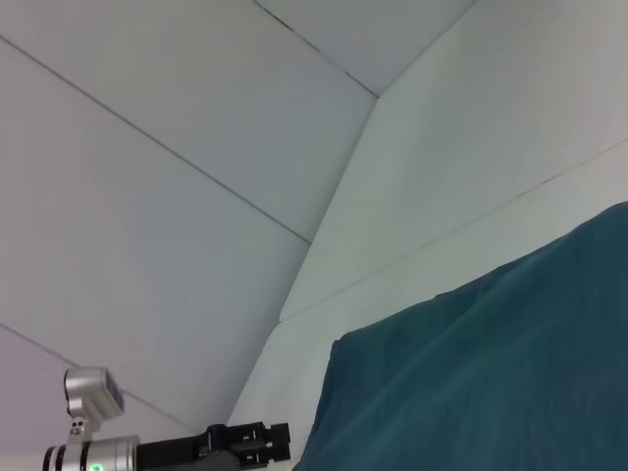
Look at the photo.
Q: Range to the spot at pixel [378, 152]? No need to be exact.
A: 1.11 metres
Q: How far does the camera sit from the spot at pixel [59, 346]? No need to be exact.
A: 0.94 metres
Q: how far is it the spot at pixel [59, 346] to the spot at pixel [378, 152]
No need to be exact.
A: 0.64 metres
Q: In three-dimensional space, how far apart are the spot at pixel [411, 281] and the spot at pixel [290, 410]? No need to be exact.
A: 0.23 metres
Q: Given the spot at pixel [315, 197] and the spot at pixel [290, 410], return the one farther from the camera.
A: the spot at pixel [315, 197]
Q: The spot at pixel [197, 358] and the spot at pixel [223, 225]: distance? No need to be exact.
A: 0.25 metres
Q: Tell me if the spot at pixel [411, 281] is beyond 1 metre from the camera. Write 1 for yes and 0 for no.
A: 0
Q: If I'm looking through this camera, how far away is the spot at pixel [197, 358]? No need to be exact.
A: 1.03 metres
